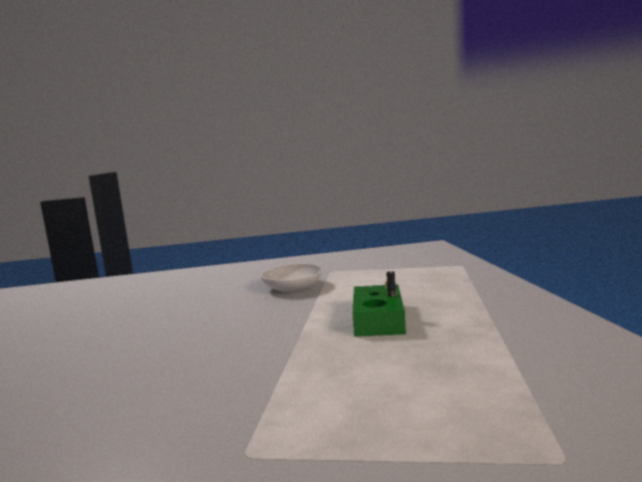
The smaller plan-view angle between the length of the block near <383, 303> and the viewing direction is 6°.
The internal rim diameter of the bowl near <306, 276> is 0.10 m.
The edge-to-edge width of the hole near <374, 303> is 0.03 m.
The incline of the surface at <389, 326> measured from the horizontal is 90°.
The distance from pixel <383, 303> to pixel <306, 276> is 0.26 m.
